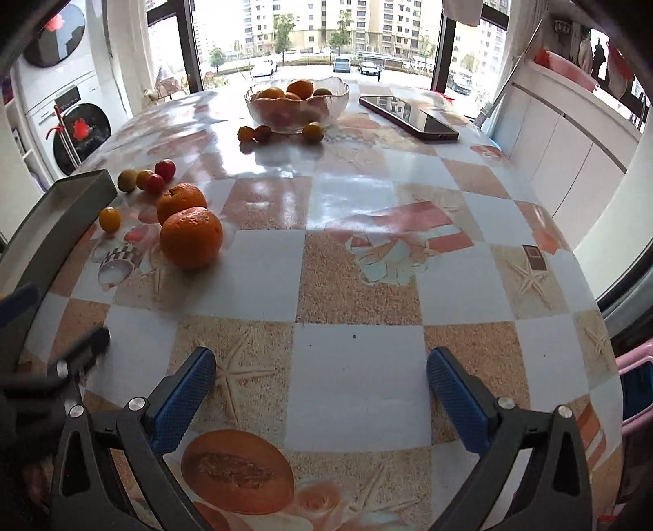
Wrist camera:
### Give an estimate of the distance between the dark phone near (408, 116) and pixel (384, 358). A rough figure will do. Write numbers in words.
Thirty-two centimetres

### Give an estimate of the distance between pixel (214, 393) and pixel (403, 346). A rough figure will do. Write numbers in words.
Nine centimetres

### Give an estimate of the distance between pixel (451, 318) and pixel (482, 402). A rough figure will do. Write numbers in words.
Seven centimetres

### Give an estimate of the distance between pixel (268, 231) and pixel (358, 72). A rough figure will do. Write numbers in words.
Three hundred sixty-five centimetres

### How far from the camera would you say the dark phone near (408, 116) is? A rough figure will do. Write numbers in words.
Twenty-seven centimetres

